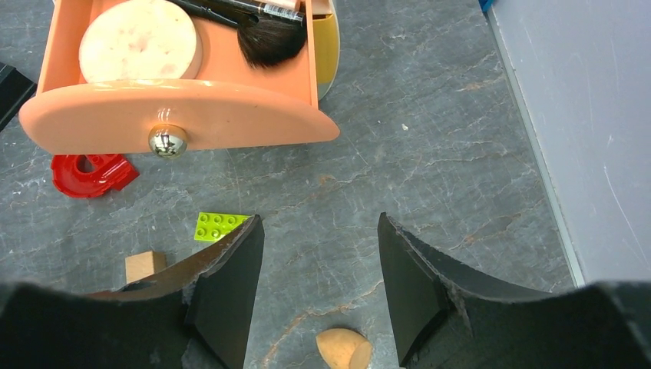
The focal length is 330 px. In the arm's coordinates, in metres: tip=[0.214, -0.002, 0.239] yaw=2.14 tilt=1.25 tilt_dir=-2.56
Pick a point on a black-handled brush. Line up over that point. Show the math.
Black-handled brush: at (272, 30)
Where the gripper would land: (330, 275)
Gap right in the image ≈ -0.038 m
Gap up in the image ≈ 0.155 m
Image right, in the arm's axes = (cos(yaw), sin(yaw)) = (cos(2.14), sin(2.14)) = (-0.539, 0.842)
Image up, in the arm's axes = (-sin(yaw), cos(yaw)) = (-0.842, -0.539)
Move = gap right × image right + gap up × image up = -0.038 × (-0.539, 0.842) + 0.155 × (-0.842, -0.539) = (-0.110, -0.116) m
New position = tip + move = (0.214, -0.002) + (-0.110, -0.116) = (0.104, -0.118) m
Length of the move = √((-0.110)² + (-0.116)²) = 0.160 m
Lined up to begin with (within 0.02 m)? 0.160 ≥ 0.02, so no
